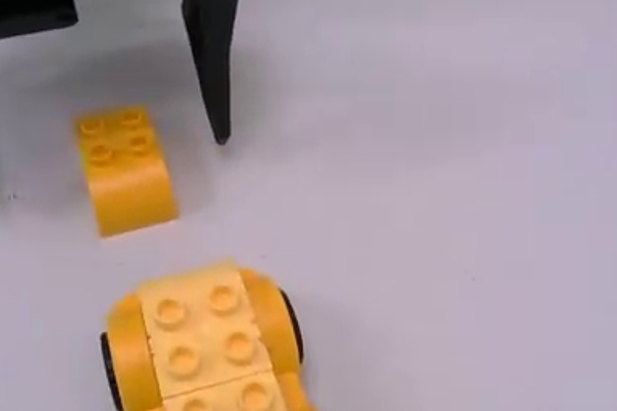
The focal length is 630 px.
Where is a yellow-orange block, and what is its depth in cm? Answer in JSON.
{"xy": [123, 160], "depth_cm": 24.9}
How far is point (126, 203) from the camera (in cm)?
24.7
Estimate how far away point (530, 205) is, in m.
0.256
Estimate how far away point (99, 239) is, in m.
0.251
